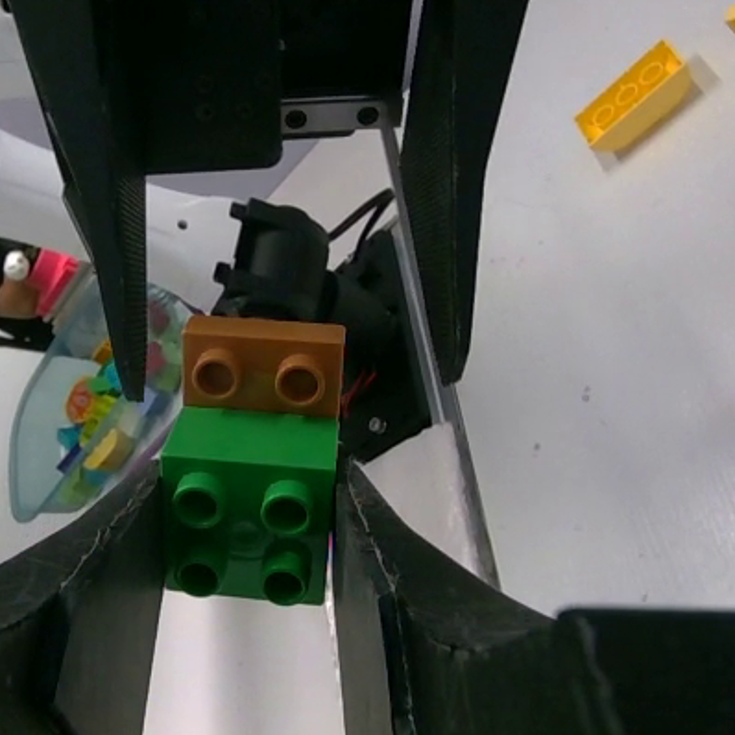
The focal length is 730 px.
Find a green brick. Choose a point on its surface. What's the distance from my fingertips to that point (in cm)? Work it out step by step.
Where the fingertips would meet: pixel (251, 474), depth ≈ 14.9 cm
Green brick: pixel (248, 479), depth ≈ 13.1 cm
Ahead = object depth - fingertip depth = 13.1 - 14.9 = -1.8 cm
Right of the fingertips ≈ 0.0 cm
Down from the fingertips ≈ -0.1 cm
Total distance = √(ahead² + right² + down²) = √((-1.8)² + 0.0² + (-0.1)²) = 1.8 cm
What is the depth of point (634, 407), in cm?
37.4
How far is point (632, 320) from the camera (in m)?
0.392
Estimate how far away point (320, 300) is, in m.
0.512
